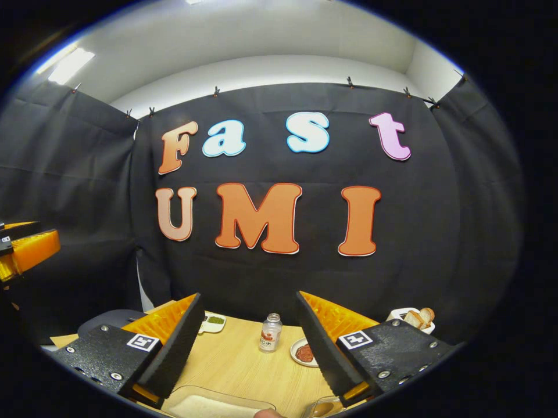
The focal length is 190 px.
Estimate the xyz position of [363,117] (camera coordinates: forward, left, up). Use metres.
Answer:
(0.704, -0.411, 0.471)

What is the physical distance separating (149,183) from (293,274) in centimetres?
91.7

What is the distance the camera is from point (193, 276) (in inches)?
31.04

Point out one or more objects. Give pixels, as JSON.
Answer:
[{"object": "small clear bottle", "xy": [271, 332]}]

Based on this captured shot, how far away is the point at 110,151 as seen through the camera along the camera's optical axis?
0.734 metres

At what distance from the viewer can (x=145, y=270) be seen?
85.1cm

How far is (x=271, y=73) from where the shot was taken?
80.4 cm

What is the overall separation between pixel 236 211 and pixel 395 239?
0.685 m

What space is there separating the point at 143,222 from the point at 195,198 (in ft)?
1.318

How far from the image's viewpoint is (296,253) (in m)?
0.719

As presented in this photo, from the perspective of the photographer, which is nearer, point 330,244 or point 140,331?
point 140,331

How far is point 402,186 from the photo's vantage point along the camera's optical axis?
0.663 m

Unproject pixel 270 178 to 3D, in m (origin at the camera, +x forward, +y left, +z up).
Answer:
(0.748, 0.032, 0.140)

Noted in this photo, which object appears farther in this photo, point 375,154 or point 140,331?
point 375,154

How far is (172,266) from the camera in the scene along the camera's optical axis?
81.6cm

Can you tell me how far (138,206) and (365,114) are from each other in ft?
4.322

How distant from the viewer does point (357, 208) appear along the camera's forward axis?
0.690 m

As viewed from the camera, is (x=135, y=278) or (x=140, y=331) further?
(x=135, y=278)
